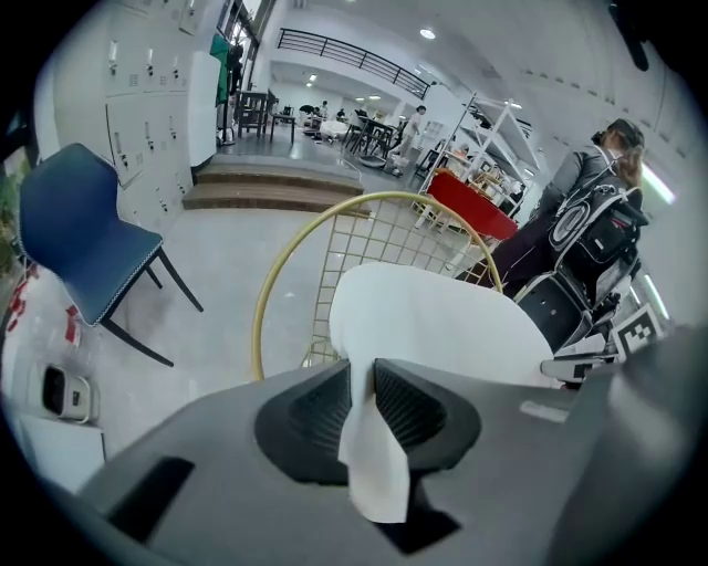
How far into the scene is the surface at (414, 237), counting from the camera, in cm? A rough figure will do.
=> It's 184 cm away.
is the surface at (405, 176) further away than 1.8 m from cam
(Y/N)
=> Y.
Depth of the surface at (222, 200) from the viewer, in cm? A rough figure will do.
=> 109 cm, roughly.
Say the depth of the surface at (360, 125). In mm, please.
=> Its depth is about 2500 mm.
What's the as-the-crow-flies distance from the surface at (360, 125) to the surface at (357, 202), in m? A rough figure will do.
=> About 3.62 m, straight-line.
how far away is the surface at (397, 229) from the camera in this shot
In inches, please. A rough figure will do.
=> 71 in or so.
